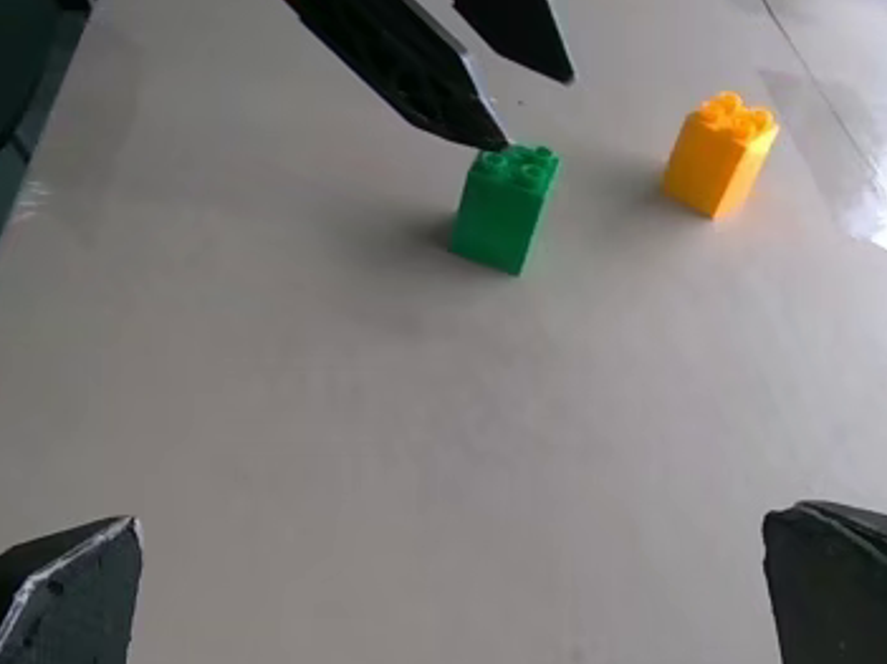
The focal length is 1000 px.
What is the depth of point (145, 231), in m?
0.38
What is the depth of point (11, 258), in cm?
35.8
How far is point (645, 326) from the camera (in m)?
0.38
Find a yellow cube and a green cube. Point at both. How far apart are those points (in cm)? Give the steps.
Yellow cube: pixel (726, 137), depth ≈ 42.4 cm
Green cube: pixel (506, 183), depth ≈ 37.0 cm
Gap across the image ≈ 10.8 cm
Depth gap = 42.4 − 37.0 = 5.4 cm
Total distance = √(gap across the image² + depth gap²) = √(10.8² + 5.4²) = 12.1 cm
